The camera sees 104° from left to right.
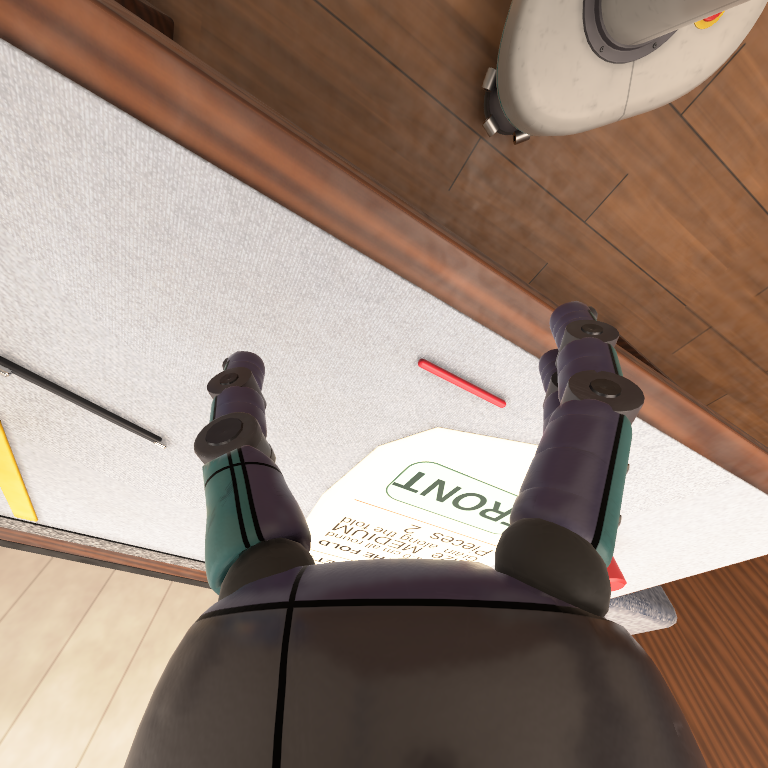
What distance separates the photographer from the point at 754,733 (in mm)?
1282

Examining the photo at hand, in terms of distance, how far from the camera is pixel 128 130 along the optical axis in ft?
0.742

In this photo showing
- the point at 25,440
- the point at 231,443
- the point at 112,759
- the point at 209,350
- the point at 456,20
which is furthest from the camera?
the point at 112,759

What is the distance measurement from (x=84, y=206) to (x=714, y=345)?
70.34 inches

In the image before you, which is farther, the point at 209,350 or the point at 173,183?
the point at 209,350

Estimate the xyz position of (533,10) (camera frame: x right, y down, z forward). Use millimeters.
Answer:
(249, -621, 499)

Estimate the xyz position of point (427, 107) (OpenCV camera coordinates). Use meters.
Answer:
(0.111, -0.708, 0.767)

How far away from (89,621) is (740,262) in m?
3.154

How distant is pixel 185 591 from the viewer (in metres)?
1.784

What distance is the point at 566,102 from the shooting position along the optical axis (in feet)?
1.854

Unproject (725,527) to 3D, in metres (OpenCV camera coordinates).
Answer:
(0.634, 0.267, 0.557)

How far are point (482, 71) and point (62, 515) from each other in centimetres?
138.1

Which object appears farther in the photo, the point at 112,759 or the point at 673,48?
the point at 112,759

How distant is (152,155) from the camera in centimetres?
23.5

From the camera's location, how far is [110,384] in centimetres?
39.0

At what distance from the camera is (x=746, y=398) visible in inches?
51.98

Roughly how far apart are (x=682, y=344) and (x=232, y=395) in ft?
5.339

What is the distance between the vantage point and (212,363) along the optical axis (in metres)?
0.362

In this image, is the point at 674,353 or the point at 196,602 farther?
the point at 196,602

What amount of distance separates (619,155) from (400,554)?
1180 mm

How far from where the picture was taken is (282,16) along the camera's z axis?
681mm

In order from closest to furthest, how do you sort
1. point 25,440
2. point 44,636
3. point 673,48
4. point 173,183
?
point 173,183
point 25,440
point 673,48
point 44,636

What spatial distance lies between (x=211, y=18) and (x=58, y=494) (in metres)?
1.081
